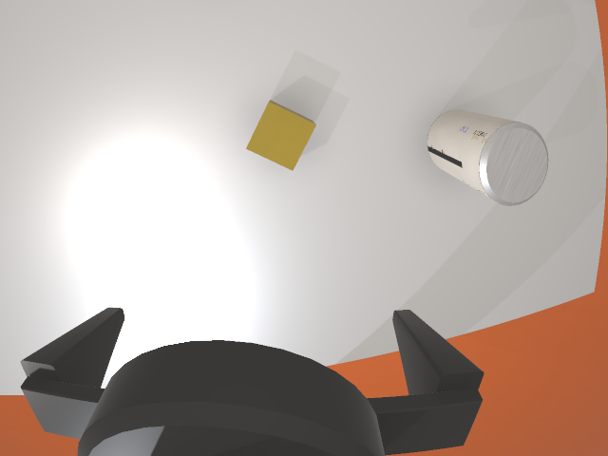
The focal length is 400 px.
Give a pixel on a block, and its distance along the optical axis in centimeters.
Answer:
(281, 135), 33.1 centimeters

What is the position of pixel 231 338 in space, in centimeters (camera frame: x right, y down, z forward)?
(-8.5, 13.0, 45.2)

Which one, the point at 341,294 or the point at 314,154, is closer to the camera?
the point at 314,154

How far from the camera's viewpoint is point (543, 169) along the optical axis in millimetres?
273

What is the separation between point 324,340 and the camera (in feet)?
1.508

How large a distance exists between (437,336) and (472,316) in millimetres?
385

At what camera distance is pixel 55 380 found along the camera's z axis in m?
0.097

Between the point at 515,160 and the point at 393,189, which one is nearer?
the point at 515,160

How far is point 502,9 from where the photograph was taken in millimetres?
337

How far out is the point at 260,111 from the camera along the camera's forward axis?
0.365m

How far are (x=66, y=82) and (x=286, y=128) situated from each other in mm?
238

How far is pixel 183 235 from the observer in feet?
1.326

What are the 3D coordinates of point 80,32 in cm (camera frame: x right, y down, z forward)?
(-22.3, -19.6, 32.3)

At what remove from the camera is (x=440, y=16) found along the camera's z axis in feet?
1.114

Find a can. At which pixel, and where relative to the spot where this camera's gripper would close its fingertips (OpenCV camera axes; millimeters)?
[490,155], offset (156, -88, 115)

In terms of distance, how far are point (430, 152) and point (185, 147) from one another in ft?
0.791

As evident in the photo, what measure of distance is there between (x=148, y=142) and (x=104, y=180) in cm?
6.5

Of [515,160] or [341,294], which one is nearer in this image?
[515,160]

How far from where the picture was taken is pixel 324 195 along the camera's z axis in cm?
39.8
